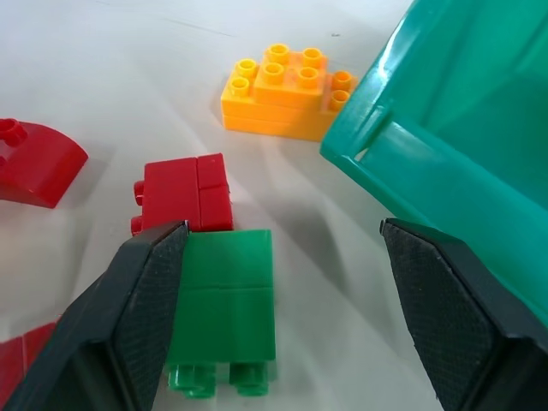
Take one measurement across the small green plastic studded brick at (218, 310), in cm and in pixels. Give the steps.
True size ≈ 3.7 cm
Edge pixels: (216, 232), (221, 366)
Apparent size = √((221 − 216)² + (366 − 232)²) = 134 px
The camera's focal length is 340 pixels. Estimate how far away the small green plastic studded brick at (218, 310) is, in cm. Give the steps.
Depth = focal length × true size ÷ apparent size = 340 × 3.7 ÷ 134 = 9.4 cm
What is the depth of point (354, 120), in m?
0.098
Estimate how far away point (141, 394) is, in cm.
6.4
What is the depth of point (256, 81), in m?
0.144
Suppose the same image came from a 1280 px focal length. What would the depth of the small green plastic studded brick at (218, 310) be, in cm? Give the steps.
Depth = focal length × true size ÷ apparent size = 1280 × 3.7 ÷ 134 = 35.3 cm
